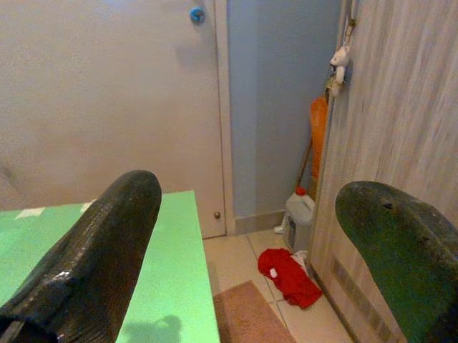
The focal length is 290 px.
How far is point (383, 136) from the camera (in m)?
0.59
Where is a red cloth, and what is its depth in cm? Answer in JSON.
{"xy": [298, 289], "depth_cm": 97.0}
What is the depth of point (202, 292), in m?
0.41
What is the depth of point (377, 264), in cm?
8.4
